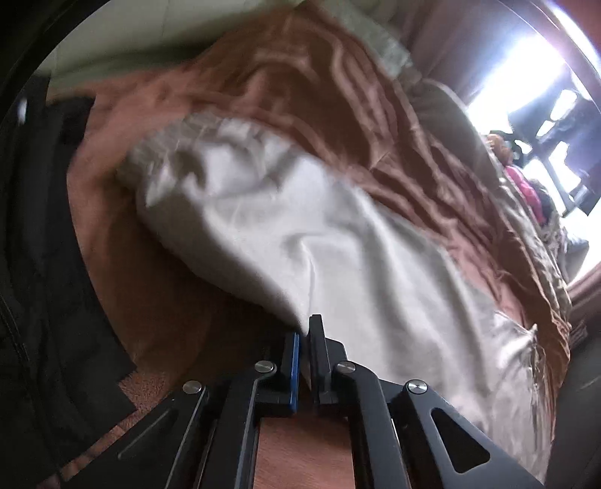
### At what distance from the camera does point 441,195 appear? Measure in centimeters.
Close to 39 centimeters.

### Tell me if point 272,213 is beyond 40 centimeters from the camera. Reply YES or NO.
NO.

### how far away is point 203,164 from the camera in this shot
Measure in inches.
The depth is 6 inches.

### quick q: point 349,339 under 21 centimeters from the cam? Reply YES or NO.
YES.

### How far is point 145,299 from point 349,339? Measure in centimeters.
Close to 13 centimeters.

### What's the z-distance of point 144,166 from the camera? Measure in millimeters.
Looks like 133 millimeters.

